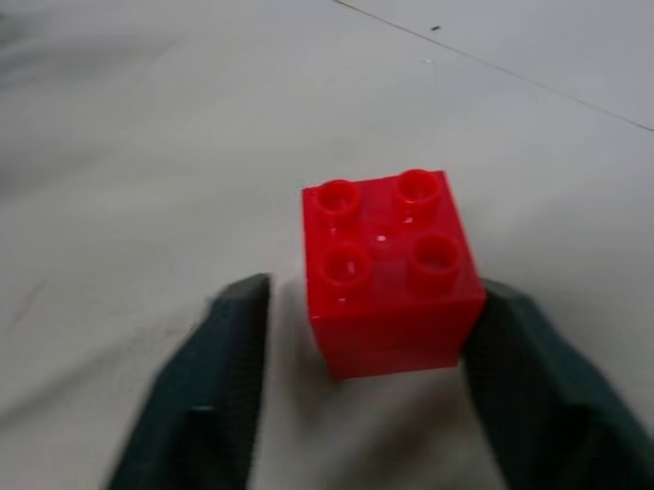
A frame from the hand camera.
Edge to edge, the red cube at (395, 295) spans 3.2 centimetres.
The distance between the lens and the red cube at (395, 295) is 7.3 centimetres.
